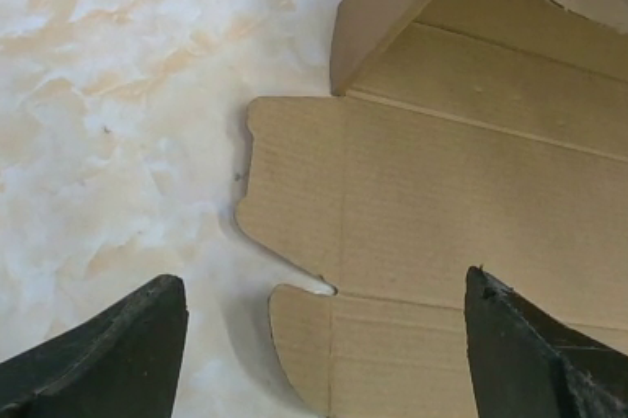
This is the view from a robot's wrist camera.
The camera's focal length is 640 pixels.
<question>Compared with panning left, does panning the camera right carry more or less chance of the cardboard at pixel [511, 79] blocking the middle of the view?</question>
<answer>more</answer>
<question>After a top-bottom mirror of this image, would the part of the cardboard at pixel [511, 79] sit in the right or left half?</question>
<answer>right</answer>
